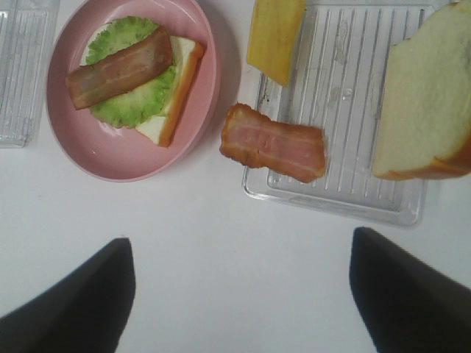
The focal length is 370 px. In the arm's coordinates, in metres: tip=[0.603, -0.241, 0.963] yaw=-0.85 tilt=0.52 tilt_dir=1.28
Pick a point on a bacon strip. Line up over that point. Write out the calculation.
Bacon strip: at (273, 143)
Spot straight below the gripper: (300, 215)
Offset right in the picture: about -0.018 m
Offset up in the picture: about 0.061 m
Picture right, in the arm's axes = (cos(yaw), sin(yaw)) = (cos(-0.85), sin(-0.85)) = (0.660, -0.751)
Picture up, in the arm's axes = (-sin(yaw), cos(yaw)) = (0.751, 0.660)
Move = offset right * picture right + offset up * picture up = -0.018 * (0.660, -0.751) + 0.061 * (0.751, 0.660) = (0.034, 0.054) m
Target = tip + move = (0.603, -0.241) + (0.034, 0.054) = (0.637, -0.187) m
Distance to move = sqrt(0.034^2 + 0.054^2) = 0.064 m
Lined up already (within 0.02 m)? 0.064 >= 0.02, so no
